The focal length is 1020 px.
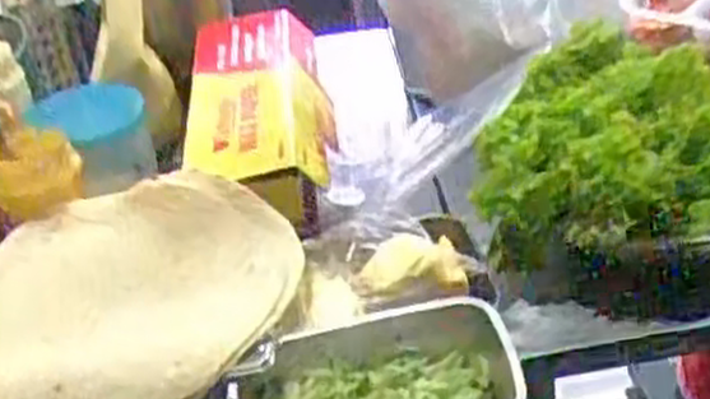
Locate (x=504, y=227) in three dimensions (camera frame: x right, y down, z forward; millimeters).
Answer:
(119, 22, 807)

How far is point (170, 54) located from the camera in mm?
1118

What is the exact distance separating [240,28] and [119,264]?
420 millimetres

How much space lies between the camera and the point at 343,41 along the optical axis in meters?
1.293

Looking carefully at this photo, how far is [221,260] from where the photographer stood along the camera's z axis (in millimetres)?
772

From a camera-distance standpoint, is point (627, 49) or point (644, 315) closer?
point (644, 315)

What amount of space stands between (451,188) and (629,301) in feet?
0.651

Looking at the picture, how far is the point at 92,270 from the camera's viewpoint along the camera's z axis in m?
0.813

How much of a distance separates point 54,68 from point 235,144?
0.846ft

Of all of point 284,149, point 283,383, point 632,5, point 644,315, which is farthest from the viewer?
point 632,5

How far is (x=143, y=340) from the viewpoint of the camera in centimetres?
73.1

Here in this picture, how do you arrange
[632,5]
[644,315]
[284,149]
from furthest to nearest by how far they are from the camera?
[632,5] → [284,149] → [644,315]

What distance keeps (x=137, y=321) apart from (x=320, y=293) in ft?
0.453

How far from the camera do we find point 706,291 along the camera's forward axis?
2.568 feet

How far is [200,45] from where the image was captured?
1142mm

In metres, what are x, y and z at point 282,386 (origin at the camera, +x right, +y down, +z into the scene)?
(-0.050, 0.131, 0.709)

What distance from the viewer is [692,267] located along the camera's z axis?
2.520 ft

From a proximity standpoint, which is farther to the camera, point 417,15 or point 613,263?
point 417,15

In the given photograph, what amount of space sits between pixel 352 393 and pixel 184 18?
1.966ft

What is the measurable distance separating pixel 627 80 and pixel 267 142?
12.11 inches

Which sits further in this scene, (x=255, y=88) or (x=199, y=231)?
(x=255, y=88)

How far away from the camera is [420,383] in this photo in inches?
28.03

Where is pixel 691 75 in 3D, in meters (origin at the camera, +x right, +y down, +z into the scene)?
(0.299, -0.110, 0.898)
